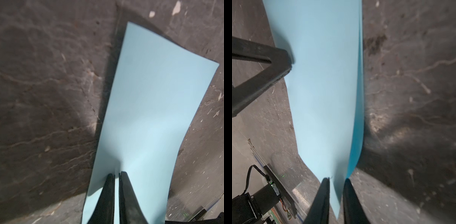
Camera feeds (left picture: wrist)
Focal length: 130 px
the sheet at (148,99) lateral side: Right
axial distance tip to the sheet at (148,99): 0.5 in
